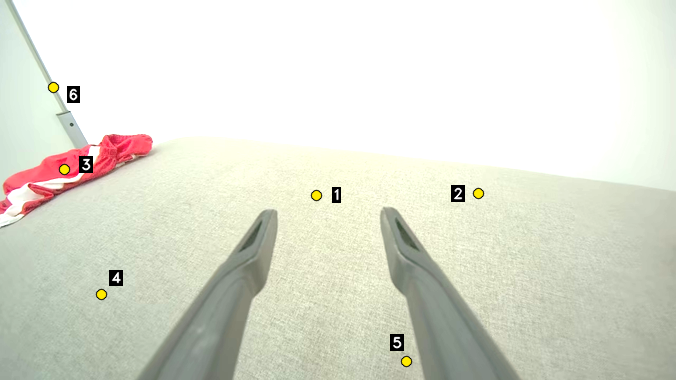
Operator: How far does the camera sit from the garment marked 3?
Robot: That's 43.2 centimetres.
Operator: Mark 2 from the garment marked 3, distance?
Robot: About 65.9 centimetres, straight-line.
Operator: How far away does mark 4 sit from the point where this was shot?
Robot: 22.2 centimetres or so.
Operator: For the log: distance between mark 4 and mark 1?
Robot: About 22.6 centimetres apart.
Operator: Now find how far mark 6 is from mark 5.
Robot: Estimated: 130.5 centimetres.
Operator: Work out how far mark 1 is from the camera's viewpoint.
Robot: The camera is 31.8 centimetres from mark 1.
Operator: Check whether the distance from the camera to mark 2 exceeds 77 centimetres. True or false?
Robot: False.
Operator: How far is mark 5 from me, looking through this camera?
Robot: I'd estimate 16.3 centimetres.
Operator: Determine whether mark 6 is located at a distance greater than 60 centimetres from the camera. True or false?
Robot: True.
